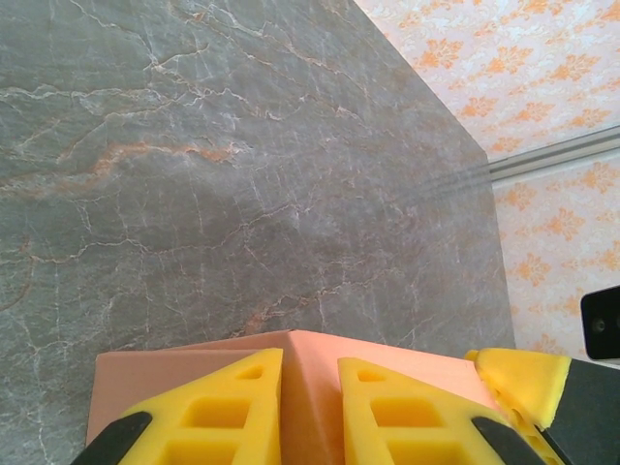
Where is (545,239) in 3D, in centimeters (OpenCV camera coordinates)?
(42.7, 1.1, 67.1)

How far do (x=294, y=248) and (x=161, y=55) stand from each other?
5.45 inches

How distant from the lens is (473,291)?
50.8 cm

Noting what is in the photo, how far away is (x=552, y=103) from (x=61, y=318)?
0.672m

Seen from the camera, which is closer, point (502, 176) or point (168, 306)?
point (168, 306)

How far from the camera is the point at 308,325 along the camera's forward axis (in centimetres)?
25.3

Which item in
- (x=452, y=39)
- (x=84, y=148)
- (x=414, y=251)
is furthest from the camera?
(x=452, y=39)

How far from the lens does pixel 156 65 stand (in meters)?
0.202

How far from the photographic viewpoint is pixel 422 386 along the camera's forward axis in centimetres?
7.4

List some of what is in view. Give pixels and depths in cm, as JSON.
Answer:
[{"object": "box", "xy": [417, 368], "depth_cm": 13.8}]

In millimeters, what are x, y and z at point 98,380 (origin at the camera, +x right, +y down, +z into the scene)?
(-82, 58, 149)

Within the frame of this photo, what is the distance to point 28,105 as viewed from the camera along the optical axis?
0.501 feet

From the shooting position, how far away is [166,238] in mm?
188

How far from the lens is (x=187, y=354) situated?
0.121m

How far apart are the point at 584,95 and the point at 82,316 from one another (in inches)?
26.85

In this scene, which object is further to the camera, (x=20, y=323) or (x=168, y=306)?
(x=168, y=306)

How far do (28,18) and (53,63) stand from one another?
1.9 centimetres

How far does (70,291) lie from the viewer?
15.1cm
